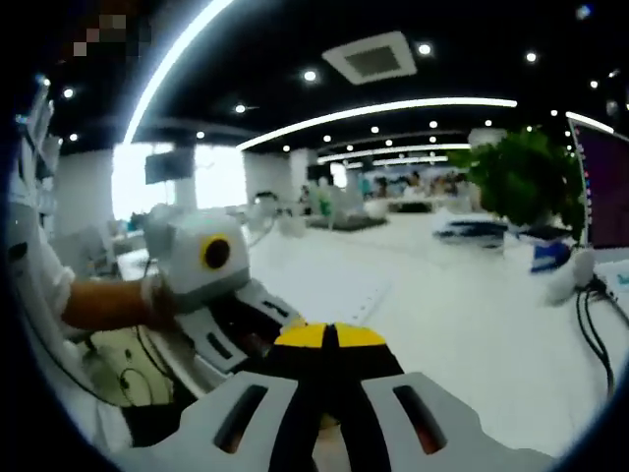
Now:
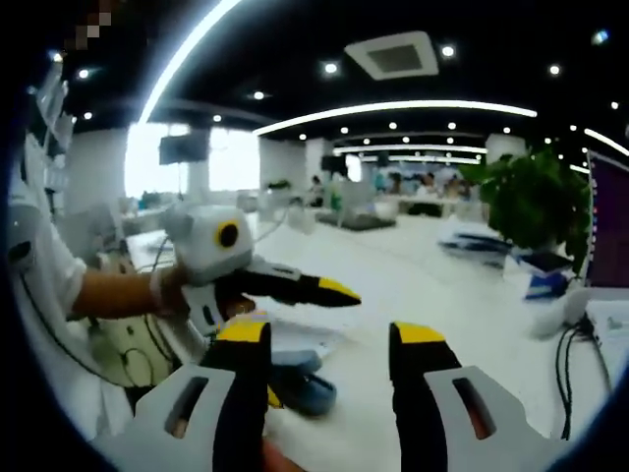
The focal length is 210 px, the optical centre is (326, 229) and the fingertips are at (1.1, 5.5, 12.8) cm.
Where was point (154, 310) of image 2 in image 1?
[145, 319]
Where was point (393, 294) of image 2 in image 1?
[395, 282]
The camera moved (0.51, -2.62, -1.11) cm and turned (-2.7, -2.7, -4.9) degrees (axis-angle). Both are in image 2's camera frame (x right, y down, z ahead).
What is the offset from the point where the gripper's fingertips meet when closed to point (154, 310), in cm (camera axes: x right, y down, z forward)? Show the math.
Match in image 1: (145, 319)
Lens distortion: too large to triangulate
Depth by eye ≈ 20.1 cm
Right of the camera ≈ -23.9 cm
Down from the camera ≈ 11.3 cm
Offset = (right, down, depth) - fingertips = (-23.9, 11.3, 20.1) - (1.1, 5.5, 12.8) = (-25.0, 5.8, 7.3) cm
Between the fingers? no
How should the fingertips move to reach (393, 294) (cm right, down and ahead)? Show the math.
Match in image 1: (395, 282)
Lens distortion: small
Corrected for the turn = (395, 282) rotated by (2.7, 2.7, 4.9) degrees = (401, 278)
Parallax in y = 278 - 294 = -16 px
Pixels from centre = 278 - 229 = 49 px
Depth = (focal length · move down - pixels from centre · move ahead) / parallax = (210 · (-2.62) - 49 · (-1.11)) / (-16) = (-550.2 - (-54.39)) / (-16) = -495.81 / (-16) = 31.0 cm
Right of the camera ≈ 10.7 cm
Down from the camera ≈ 10.4 cm
Offset = (right, down, depth) - fingertips = (10.7, 10.4, 31.0) - (1.1, 5.5, 12.8) = (9.6, 4.9, 18.2) cm
Between the fingers? no
